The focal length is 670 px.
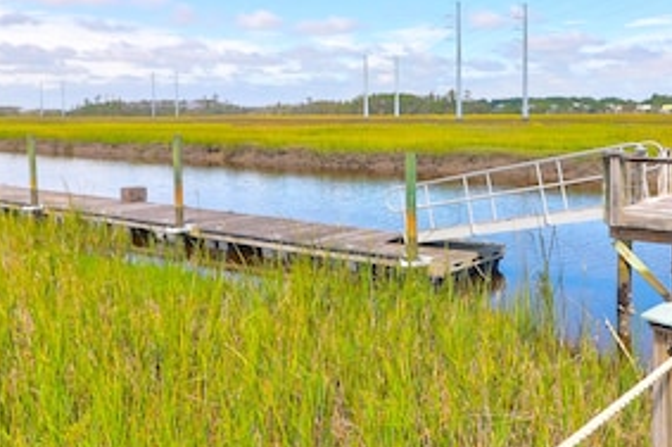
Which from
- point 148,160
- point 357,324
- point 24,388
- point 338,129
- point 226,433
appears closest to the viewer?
point 226,433

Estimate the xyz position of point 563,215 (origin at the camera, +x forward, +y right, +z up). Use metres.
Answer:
(12.17, 4.32, 0.16)

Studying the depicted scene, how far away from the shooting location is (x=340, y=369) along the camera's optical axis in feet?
17.8

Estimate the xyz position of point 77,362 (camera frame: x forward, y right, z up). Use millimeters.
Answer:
(5448, -1850, -983)

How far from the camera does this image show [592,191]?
2821 centimetres

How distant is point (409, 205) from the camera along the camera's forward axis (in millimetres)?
10905

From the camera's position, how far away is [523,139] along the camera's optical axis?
37.9 m

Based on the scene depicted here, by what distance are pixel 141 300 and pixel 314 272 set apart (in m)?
1.96

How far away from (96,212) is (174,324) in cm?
1156

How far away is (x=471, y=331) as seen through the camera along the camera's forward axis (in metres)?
6.14

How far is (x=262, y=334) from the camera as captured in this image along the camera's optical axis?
595 cm

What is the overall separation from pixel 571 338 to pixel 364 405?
17.6 feet

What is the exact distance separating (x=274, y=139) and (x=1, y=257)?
1499 inches

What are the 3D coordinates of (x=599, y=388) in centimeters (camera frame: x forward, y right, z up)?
(528, 212, -131)

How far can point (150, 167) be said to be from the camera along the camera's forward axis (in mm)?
42409

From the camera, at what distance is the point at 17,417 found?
189 inches

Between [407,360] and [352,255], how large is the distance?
620cm

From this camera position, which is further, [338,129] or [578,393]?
[338,129]

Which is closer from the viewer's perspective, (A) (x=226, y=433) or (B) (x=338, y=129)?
(A) (x=226, y=433)

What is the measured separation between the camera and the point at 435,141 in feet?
126

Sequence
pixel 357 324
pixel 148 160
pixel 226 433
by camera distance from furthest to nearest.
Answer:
pixel 148 160, pixel 357 324, pixel 226 433

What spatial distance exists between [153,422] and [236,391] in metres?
0.65

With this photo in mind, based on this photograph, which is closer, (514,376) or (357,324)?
(514,376)
